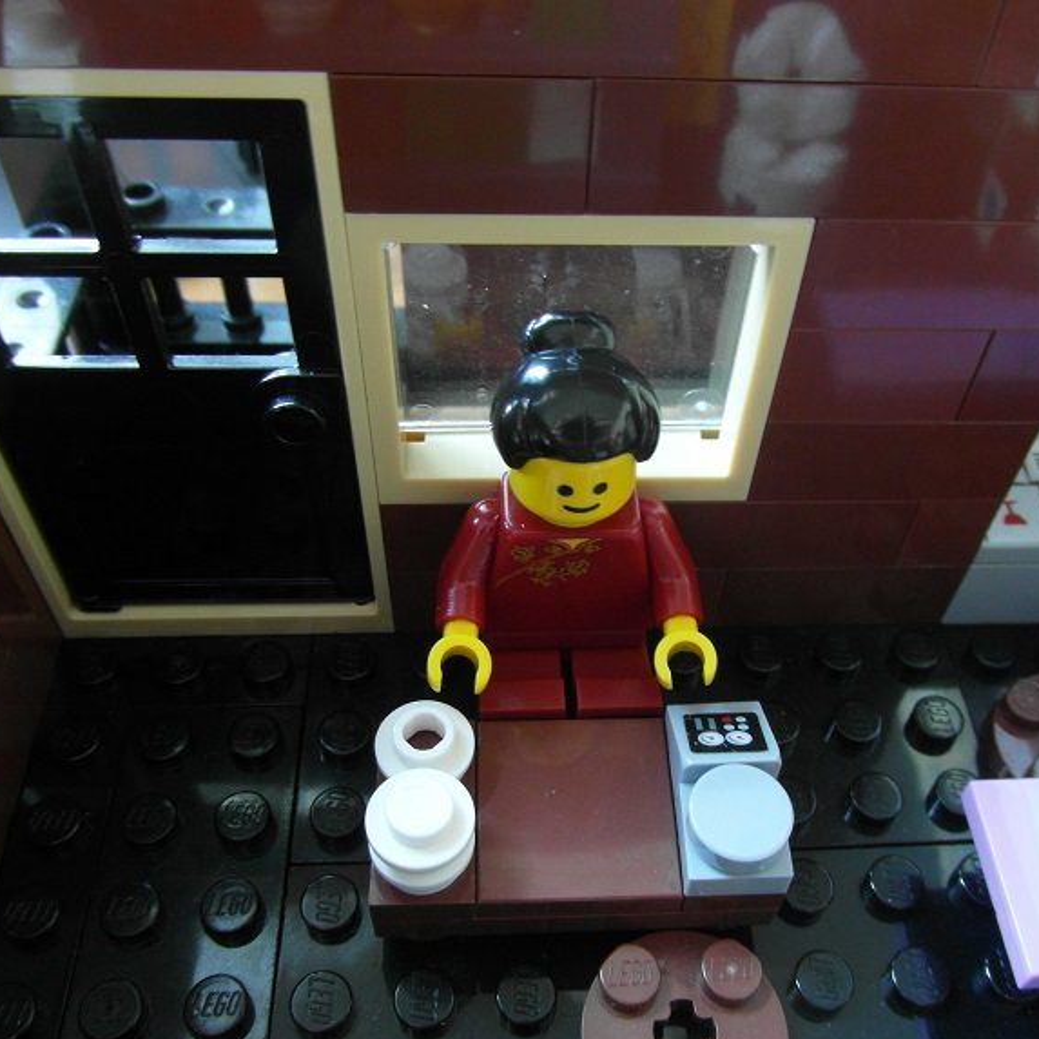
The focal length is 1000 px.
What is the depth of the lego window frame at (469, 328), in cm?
8.1
